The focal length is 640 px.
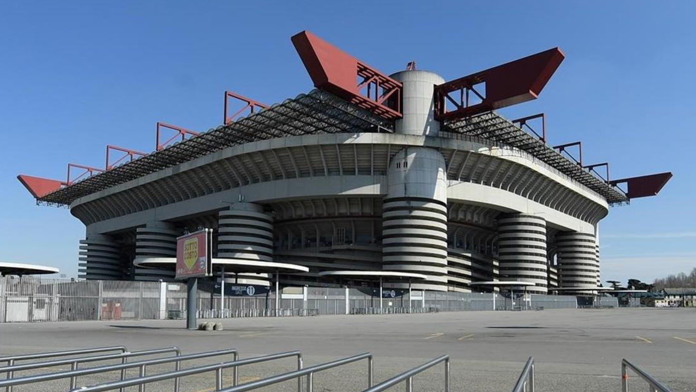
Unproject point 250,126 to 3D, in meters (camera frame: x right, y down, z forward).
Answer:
(-10.33, -7.37, 67.93)

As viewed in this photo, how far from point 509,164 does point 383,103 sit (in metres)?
17.6

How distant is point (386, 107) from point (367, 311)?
21.5 metres

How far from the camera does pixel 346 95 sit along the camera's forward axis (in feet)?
189

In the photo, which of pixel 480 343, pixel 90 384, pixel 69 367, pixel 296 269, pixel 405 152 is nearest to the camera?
pixel 90 384

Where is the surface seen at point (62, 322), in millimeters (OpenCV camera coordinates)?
(-17737, 7854, 39951)

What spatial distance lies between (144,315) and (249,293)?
8499 mm

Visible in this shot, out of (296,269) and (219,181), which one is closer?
(296,269)

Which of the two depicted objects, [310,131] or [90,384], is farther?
[310,131]

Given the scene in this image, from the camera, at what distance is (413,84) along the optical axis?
226ft

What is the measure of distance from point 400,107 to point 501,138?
14.1m

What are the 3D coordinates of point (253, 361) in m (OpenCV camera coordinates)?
(-1.12, 1.97, 7.64)

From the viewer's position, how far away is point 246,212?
246 feet

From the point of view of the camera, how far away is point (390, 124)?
69918 mm

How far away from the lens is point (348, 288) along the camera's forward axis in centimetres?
5999

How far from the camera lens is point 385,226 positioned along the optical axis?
71.3 metres

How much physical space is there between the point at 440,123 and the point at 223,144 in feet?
83.1

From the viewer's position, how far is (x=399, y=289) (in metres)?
66.4

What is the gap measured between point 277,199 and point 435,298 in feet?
70.4

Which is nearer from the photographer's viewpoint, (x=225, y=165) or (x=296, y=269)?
(x=296, y=269)

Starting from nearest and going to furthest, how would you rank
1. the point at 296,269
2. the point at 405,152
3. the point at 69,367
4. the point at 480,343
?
the point at 69,367 < the point at 480,343 < the point at 296,269 < the point at 405,152

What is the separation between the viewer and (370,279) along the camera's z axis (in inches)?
2799

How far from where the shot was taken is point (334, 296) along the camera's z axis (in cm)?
5833
